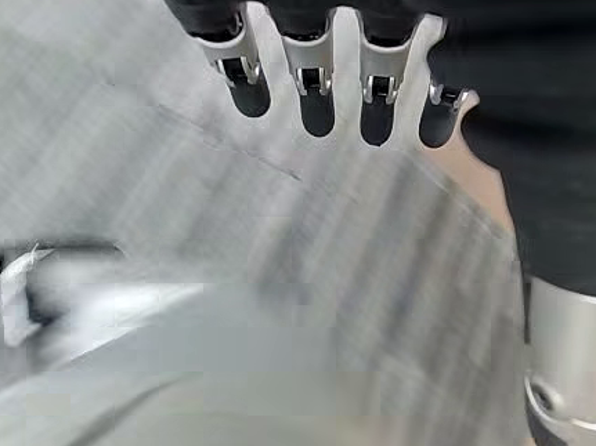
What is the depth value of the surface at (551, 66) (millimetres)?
51 mm
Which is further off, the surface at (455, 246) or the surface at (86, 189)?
The surface at (455, 246)
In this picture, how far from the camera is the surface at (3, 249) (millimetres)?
575 mm
